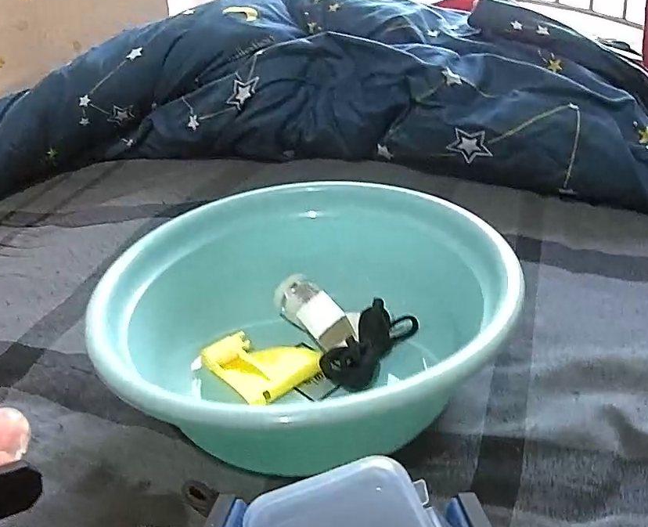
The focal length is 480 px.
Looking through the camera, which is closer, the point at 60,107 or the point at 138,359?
the point at 138,359

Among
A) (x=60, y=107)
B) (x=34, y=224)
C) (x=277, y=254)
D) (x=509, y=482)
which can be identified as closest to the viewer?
(x=509, y=482)

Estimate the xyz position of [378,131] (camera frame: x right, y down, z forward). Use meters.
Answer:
(0.074, -0.191, 0.666)

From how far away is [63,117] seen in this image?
2.515 ft

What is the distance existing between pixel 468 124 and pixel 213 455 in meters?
0.492

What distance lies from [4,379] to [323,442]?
32.3 centimetres

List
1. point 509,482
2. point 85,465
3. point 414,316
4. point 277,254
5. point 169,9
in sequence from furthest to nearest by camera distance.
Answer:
point 169,9 > point 277,254 > point 414,316 > point 85,465 > point 509,482

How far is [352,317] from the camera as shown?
38.3cm

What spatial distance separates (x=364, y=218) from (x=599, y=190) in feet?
1.186

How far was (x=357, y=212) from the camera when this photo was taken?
1.313 ft

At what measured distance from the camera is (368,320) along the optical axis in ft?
1.130

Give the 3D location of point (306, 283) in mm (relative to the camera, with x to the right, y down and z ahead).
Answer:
(-14, 16, 387)

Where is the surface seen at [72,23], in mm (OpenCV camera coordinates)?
(-949, -986, 1515)

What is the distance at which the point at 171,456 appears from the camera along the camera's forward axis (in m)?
0.280

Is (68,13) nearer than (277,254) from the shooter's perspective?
No

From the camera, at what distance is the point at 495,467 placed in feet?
0.819

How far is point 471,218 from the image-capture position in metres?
0.332

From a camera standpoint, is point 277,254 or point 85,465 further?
point 277,254

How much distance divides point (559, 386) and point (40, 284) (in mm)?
548

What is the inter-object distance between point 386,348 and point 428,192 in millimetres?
316

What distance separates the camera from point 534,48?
649mm

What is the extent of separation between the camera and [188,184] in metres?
0.696

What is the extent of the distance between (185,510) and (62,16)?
195.4cm
